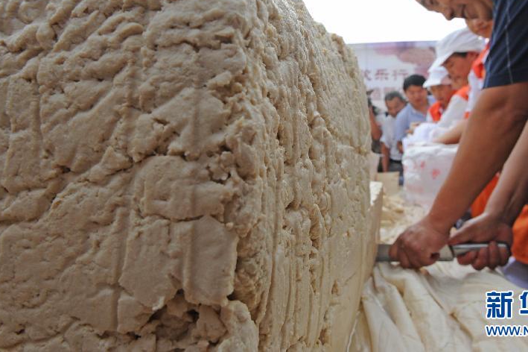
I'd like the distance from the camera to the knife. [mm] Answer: roughly 1106 mm
